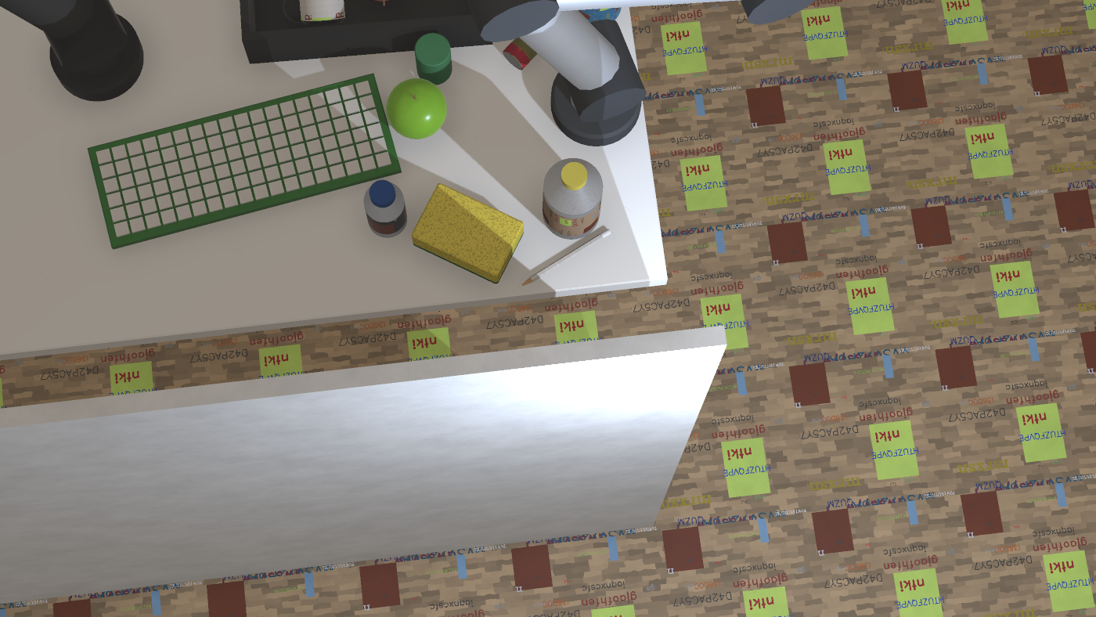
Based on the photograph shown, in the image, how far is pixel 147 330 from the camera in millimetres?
2476

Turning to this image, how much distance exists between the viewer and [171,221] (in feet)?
8.180

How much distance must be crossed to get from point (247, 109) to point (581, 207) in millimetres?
440

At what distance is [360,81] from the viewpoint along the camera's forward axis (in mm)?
2546

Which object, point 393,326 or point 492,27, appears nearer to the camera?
point 492,27

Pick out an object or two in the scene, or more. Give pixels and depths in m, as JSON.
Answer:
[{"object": "bottle", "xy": [385, 209], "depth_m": 2.427}, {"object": "pencil", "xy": [567, 257], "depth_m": 2.500}]

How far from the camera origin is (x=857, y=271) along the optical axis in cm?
335.5

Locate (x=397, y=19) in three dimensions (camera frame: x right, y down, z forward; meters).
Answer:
(-0.187, -0.358, 2.579)

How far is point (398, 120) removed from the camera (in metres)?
2.491

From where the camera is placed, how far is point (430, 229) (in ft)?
8.110

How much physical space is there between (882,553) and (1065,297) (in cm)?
51.8

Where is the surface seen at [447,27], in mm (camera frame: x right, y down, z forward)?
(-121, -338, 2511)

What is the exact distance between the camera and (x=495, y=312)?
10.923 ft

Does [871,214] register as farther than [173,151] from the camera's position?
Yes

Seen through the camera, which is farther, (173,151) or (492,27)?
(173,151)

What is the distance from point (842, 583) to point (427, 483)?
865mm

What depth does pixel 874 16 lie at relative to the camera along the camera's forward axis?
346.9 centimetres

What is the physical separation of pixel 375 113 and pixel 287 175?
0.131 m
